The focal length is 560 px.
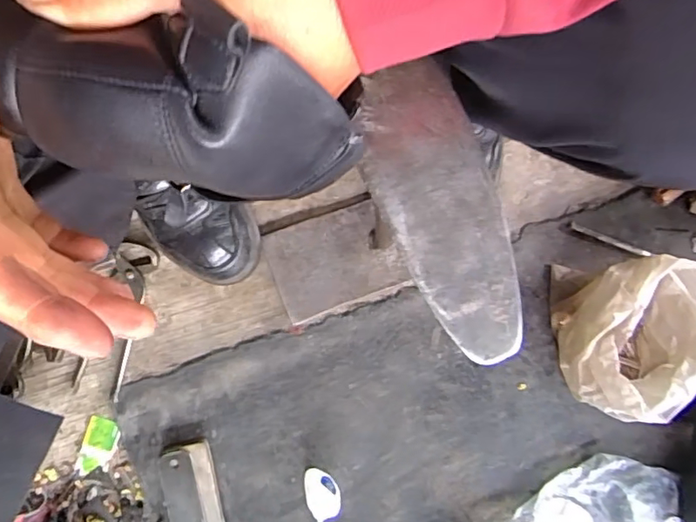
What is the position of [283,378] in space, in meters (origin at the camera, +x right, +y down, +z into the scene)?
(-0.066, 0.118, 0.584)

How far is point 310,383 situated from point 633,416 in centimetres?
29.3

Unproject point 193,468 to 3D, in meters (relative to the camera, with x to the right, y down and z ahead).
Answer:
(-0.148, 0.198, 0.556)

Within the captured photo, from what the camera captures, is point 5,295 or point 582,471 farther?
point 582,471

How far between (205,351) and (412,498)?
25.4 centimetres

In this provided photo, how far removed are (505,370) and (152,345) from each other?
1.189 feet

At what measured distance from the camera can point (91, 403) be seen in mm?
585

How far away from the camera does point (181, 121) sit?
162mm

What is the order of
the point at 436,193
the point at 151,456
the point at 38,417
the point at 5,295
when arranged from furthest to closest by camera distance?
1. the point at 151,456
2. the point at 38,417
3. the point at 436,193
4. the point at 5,295

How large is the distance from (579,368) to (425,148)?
0.344m

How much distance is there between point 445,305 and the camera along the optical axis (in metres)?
0.259

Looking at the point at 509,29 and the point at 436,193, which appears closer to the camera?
the point at 509,29

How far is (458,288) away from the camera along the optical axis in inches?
10.24

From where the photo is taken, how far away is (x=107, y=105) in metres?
0.169

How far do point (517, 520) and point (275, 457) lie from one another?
0.796 feet

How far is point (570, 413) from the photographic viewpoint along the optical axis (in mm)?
579

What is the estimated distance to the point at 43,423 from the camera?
522mm

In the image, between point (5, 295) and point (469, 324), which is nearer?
point (5, 295)

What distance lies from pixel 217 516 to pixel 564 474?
0.335 metres

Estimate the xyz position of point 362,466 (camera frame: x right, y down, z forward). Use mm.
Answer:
(14, 200, 571)

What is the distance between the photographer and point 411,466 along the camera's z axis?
1.873 ft

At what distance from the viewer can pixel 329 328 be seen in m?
0.589

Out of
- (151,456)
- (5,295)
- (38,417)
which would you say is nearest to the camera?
(5,295)
